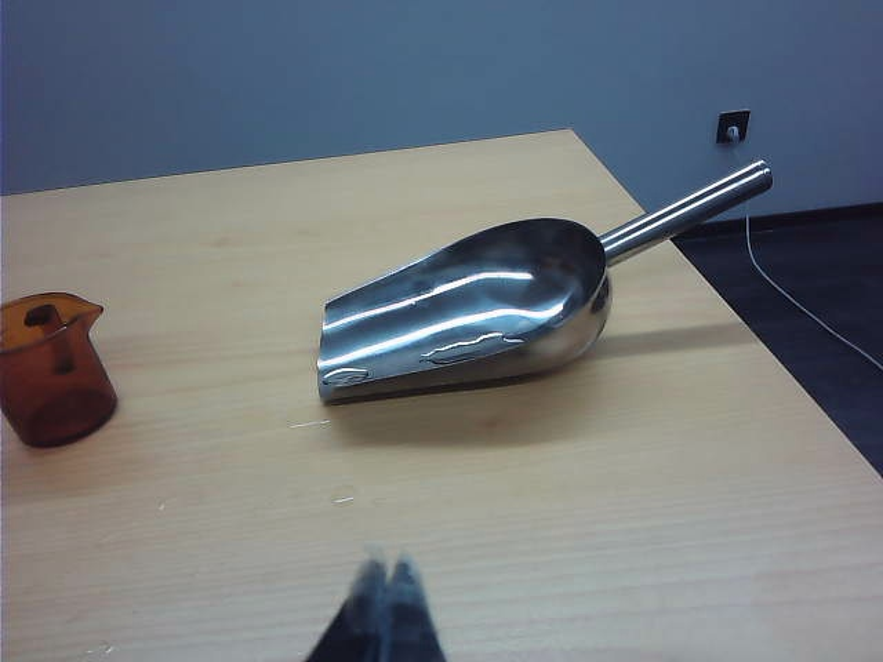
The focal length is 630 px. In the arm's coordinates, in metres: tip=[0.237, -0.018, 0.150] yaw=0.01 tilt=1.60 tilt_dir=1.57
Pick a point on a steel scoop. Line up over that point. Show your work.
Steel scoop: at (483, 306)
Where the gripper would land: below the picture
Error right in the picture ≈ 0.016 m
Error up in the picture ≈ 0.252 m
Picture right, in the arm's axes = (cos(yaw), sin(yaw)) = (cos(0.01), sin(0.01)) = (1.000, 0.010)
Picture up, in the arm's axes = (-sin(yaw), cos(yaw)) = (-0.010, 1.000)
Move = error right * picture right + error up * picture up = 0.016 * (1.000, 0.010) + 0.252 * (-0.010, 1.000) = (0.013, 0.252) m
Goal = tip + move = (0.237, -0.018) + (0.013, 0.252) = (0.250, 0.234) m
Distance to move = sqrt(0.013^2 + 0.252^2) = 0.252 m
Lined up to begin with (within 0.02 m)? 0.252 >= 0.02, so no
